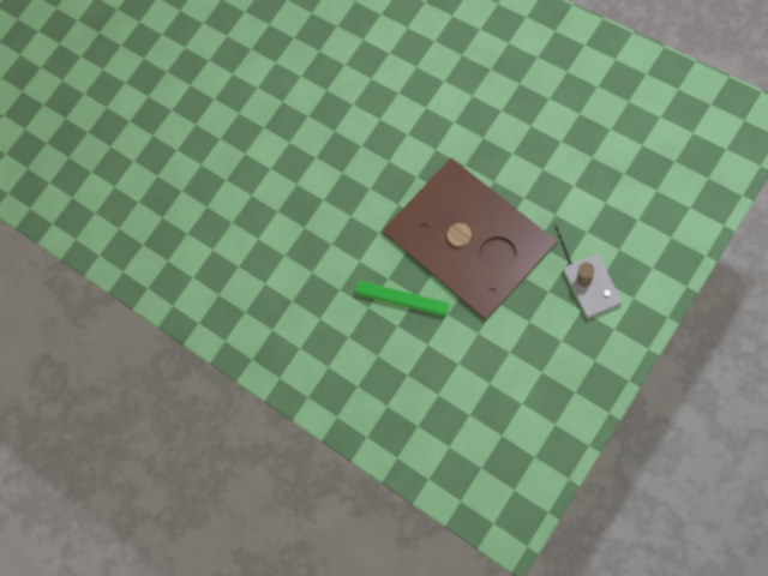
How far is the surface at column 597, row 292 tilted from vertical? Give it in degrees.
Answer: 90
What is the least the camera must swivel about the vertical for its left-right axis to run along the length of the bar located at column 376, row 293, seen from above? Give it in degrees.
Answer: 17
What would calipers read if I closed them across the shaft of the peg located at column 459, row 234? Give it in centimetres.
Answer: 3.0
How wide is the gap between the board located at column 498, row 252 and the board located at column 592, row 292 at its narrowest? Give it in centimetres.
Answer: 2.9
